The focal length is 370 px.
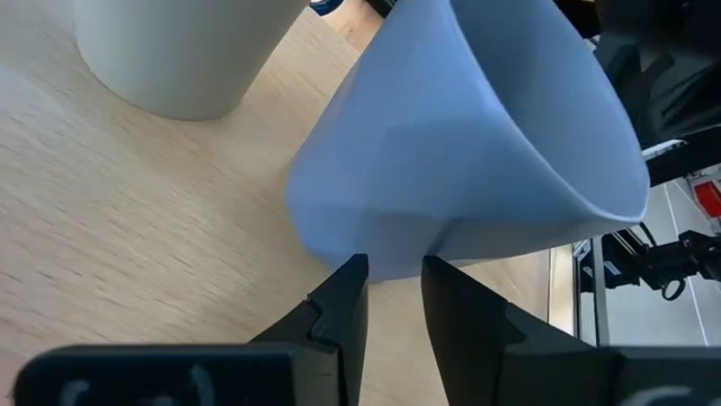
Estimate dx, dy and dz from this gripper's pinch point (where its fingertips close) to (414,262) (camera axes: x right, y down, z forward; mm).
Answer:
(6, -1, 9)

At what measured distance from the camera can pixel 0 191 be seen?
0.318 feet

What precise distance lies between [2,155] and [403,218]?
112mm

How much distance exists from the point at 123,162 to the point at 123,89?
2.5 centimetres

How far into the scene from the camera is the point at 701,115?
0.435 ft

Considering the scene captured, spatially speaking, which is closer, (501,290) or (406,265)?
(406,265)

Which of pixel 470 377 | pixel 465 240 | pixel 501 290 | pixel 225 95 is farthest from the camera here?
pixel 501 290

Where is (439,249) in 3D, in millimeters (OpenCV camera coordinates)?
(22, 12, 106)

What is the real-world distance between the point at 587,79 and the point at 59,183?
16.9 centimetres

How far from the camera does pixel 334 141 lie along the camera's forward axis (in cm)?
10.6

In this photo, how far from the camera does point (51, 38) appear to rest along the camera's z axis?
11.8 cm

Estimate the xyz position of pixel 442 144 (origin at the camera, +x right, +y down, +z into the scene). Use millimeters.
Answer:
(17, -13, 77)

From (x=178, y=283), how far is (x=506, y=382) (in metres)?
0.098

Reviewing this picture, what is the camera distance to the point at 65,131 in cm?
11.1

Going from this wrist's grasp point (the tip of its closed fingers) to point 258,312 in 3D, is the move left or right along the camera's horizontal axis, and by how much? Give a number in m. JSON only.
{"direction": "left", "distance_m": 0.046}

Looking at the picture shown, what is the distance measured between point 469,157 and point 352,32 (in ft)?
1.446

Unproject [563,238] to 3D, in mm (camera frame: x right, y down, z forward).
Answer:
(48, 8, 87)

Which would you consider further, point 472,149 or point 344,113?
point 344,113

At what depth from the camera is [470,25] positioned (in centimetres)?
12.1

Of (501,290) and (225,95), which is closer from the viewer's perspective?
(225,95)

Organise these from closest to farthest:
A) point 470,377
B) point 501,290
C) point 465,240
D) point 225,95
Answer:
point 470,377, point 465,240, point 225,95, point 501,290

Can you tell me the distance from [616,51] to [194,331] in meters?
0.182

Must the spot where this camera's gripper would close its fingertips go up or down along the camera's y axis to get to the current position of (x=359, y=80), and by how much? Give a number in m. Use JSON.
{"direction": "up", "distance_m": 0.052}

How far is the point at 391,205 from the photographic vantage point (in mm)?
98

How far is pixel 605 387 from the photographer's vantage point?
0.037m

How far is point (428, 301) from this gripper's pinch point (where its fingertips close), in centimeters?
1.5

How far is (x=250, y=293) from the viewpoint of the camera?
125 mm
